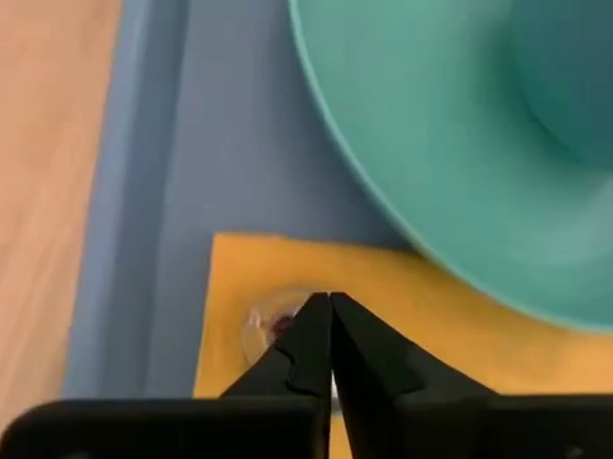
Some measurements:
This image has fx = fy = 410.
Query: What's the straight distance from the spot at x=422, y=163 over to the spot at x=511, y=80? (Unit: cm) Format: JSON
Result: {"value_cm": 6.5}
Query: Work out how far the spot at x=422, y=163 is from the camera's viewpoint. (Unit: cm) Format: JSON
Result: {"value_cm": 17.4}
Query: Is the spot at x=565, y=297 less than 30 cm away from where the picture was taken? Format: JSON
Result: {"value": true}
